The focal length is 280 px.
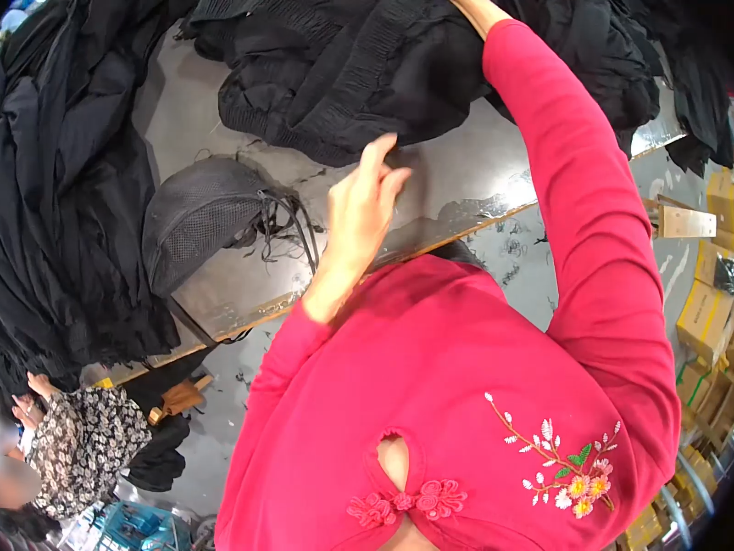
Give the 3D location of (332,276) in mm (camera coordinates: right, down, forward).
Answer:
(-33, 1, 269)

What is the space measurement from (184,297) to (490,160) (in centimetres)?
55.6

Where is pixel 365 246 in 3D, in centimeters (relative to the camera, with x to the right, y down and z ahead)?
(-0.1, -2.7, 25.9)

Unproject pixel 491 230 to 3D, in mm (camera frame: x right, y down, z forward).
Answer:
(542, -196, 1138)

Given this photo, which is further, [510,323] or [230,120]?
[230,120]

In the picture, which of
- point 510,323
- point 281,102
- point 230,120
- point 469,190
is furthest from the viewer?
point 469,190

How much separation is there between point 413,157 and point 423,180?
0.117 feet

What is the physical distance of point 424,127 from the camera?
0.28 meters

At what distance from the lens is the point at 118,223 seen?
30.7 centimetres

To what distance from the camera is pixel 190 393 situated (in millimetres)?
1118

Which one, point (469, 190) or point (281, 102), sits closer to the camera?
point (281, 102)

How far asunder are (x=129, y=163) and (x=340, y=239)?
420 mm

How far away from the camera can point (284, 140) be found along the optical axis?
33.2 centimetres

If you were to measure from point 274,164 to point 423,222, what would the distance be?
23.1cm

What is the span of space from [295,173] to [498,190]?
300 mm

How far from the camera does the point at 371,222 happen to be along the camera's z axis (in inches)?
9.89

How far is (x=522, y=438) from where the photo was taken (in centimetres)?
11.9

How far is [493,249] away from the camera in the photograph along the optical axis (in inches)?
45.61

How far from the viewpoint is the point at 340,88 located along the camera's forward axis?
0.774ft

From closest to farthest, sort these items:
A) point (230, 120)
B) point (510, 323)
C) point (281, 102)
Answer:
point (510, 323) → point (281, 102) → point (230, 120)

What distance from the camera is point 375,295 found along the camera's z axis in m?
0.34

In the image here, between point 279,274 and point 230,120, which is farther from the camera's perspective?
point 279,274

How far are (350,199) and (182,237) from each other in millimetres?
248
